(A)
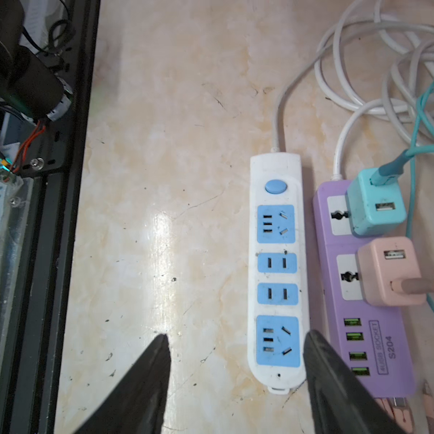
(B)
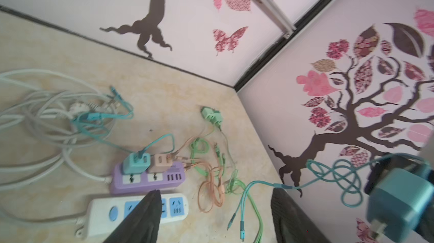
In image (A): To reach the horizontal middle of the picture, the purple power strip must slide left.
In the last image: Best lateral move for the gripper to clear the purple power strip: right.
